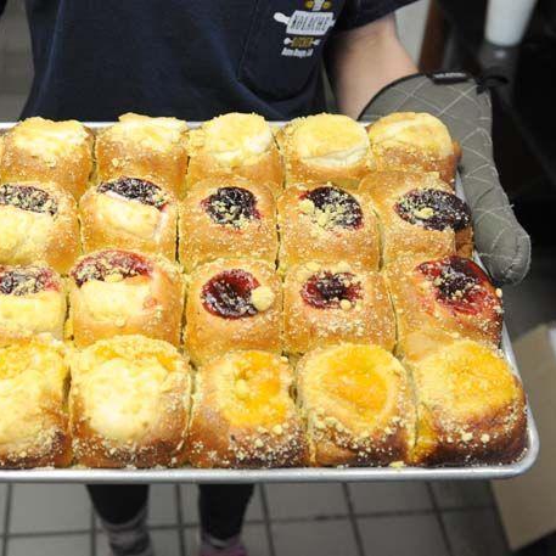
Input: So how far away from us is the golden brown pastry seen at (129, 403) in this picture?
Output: It's 106.0 cm away.
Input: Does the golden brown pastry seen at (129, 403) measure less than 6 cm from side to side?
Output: No
